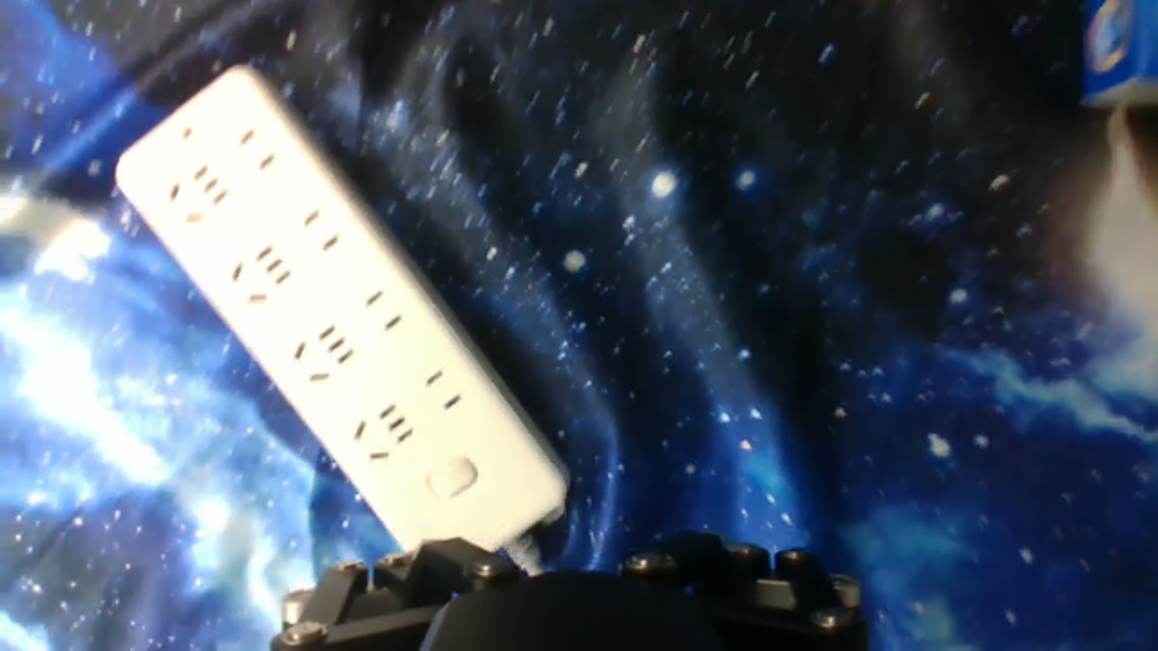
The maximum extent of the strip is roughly 227 millimeters.
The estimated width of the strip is 77 millimeters.
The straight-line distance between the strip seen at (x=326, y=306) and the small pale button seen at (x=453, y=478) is 90 millimeters.
